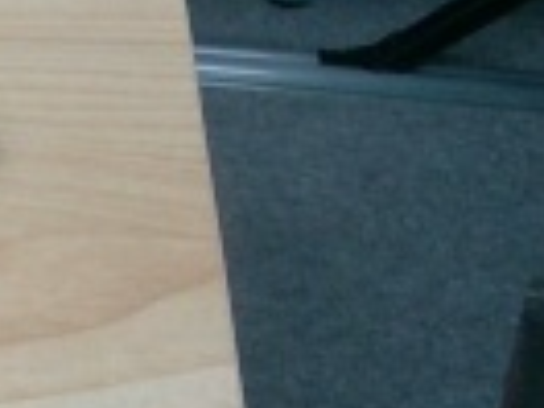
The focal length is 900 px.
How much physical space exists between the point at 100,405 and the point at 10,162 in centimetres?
6.1

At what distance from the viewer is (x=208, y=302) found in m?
0.160

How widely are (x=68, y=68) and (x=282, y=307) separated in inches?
29.96

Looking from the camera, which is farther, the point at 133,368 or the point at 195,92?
the point at 195,92

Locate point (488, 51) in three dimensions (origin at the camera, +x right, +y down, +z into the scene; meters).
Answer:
(0.284, -0.207, 1.372)

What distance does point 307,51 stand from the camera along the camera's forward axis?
52.60 inches

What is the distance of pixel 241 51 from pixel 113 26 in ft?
3.582

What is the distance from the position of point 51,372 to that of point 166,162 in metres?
0.059

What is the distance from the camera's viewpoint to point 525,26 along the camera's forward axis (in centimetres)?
143.8

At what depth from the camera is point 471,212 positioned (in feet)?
3.689

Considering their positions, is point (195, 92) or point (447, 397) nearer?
point (195, 92)

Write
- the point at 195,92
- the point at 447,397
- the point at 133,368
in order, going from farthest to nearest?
the point at 447,397, the point at 195,92, the point at 133,368

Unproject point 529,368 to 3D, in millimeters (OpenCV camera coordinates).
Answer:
(24, 16, 94)

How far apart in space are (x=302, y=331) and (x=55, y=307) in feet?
2.591

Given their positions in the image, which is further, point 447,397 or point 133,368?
point 447,397

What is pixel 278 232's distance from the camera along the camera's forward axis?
103.5 centimetres

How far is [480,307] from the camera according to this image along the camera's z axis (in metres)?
1.011

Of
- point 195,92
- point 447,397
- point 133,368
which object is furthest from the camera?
point 447,397

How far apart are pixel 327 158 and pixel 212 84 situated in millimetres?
192

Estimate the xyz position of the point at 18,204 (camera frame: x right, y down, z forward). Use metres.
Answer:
(-0.048, 0.000, 0.168)

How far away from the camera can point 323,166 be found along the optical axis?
1139 mm

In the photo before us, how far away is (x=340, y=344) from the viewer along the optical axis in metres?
0.929

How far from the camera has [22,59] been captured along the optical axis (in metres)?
0.203
